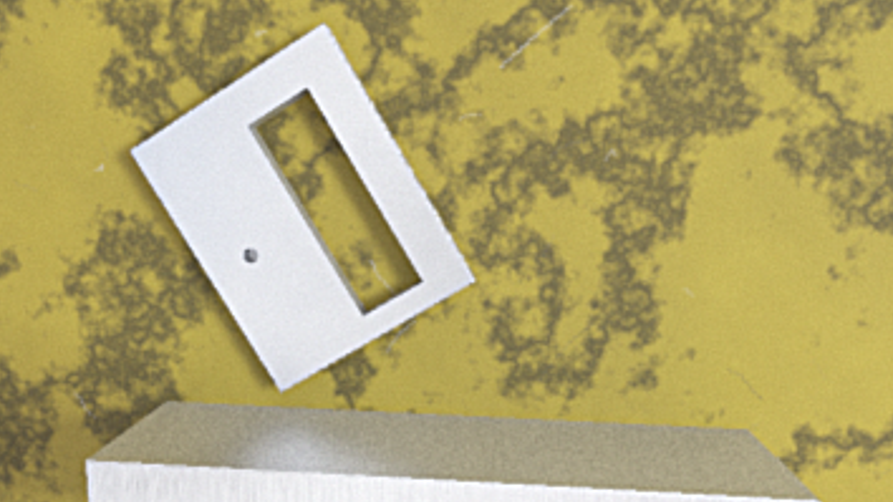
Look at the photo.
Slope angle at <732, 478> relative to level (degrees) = 90
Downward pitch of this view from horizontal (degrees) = 83
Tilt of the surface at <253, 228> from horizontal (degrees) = 0
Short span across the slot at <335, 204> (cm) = 2.6
